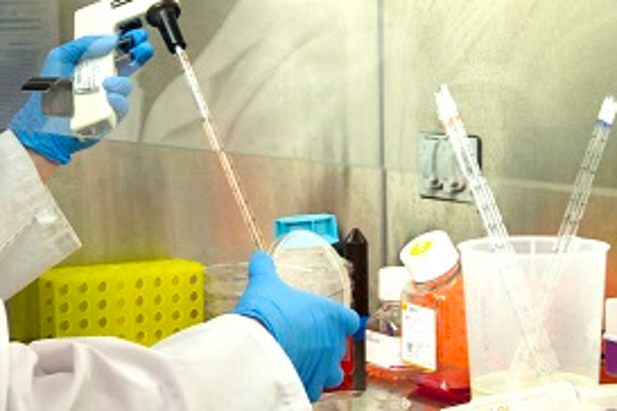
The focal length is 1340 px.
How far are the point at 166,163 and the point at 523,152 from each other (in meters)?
0.52

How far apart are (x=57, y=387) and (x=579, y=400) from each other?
55 centimetres

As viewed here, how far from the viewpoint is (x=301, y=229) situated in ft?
5.89

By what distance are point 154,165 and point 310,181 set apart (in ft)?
0.83

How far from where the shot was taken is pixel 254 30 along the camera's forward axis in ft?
6.68

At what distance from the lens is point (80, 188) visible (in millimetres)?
1930

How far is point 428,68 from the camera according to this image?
6.63ft

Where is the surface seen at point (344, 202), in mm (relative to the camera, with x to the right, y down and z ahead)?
(56, -6, 2094)

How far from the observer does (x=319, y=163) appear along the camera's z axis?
2092 mm

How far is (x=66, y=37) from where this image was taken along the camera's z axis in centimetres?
192

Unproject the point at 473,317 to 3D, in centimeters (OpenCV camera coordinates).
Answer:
(20, 13, 164)

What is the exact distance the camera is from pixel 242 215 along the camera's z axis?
2.01 m

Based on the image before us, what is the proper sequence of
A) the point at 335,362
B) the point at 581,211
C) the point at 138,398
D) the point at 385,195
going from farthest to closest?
the point at 385,195
the point at 581,211
the point at 335,362
the point at 138,398

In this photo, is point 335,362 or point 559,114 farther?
point 559,114

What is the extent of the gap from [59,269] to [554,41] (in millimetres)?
748

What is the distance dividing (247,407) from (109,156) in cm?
76

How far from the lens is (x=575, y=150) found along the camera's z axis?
1775 millimetres

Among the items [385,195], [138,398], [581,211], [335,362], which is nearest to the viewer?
[138,398]

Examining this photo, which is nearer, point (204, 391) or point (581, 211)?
point (204, 391)

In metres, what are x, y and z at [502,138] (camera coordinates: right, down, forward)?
(0.27, -0.09, 1.89)

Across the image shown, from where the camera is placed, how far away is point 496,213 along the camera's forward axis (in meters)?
1.76

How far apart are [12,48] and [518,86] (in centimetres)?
73

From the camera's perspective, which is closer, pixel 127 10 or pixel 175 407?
pixel 175 407
